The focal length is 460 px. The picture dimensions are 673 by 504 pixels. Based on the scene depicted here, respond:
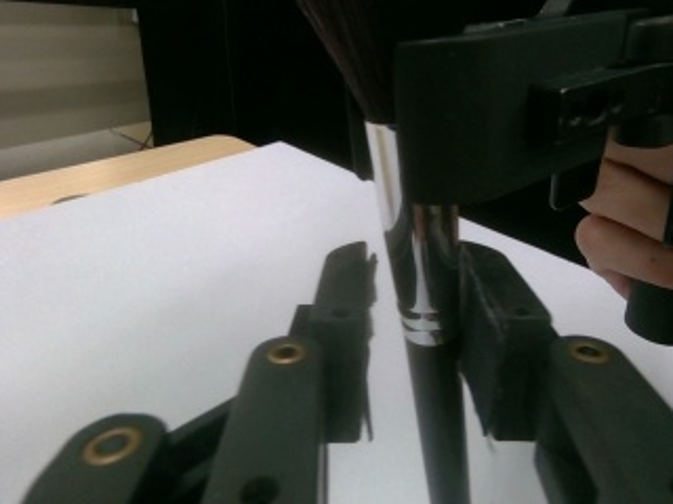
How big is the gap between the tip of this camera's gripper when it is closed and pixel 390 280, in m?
0.26

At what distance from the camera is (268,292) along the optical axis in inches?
13.23

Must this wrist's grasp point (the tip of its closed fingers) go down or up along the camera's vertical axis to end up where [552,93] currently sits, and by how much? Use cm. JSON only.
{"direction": "up", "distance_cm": 3.0}

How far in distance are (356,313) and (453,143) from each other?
2.9 centimetres

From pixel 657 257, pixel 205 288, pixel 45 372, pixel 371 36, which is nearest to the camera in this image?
pixel 371 36

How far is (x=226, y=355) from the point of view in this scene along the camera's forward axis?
0.919 feet

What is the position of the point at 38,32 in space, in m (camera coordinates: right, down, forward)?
(-0.850, -0.630, 1.363)

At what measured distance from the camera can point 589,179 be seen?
12.5 cm

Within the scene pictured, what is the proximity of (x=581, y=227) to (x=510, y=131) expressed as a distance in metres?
0.11

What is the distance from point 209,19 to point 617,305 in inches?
50.08

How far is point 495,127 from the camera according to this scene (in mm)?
63

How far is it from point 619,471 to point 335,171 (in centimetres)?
51.5

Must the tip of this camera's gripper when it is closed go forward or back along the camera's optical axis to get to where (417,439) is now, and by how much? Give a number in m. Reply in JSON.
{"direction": "forward", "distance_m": 0.135}

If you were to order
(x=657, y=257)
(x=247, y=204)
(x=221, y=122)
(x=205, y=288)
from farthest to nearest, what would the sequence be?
(x=221, y=122) > (x=247, y=204) > (x=205, y=288) > (x=657, y=257)

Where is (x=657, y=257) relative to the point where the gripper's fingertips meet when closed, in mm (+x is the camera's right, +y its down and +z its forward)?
(80, -6, 19)

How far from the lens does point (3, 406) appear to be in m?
0.23

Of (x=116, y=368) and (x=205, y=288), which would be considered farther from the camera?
(x=205, y=288)

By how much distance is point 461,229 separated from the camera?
1.525 ft

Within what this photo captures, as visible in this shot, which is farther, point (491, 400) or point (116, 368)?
point (116, 368)

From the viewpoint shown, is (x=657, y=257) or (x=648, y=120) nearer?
(x=648, y=120)

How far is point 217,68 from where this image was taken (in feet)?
4.49

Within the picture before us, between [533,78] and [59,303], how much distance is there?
31.3 centimetres

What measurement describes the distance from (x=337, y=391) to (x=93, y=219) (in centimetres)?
37.1

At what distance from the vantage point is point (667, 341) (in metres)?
0.15

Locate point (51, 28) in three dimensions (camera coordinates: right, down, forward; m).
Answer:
(-0.829, -0.655, 1.386)

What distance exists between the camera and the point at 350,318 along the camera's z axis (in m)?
0.07

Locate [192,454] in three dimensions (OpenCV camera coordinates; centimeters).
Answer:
(-1.9, 2.8, 6.3)
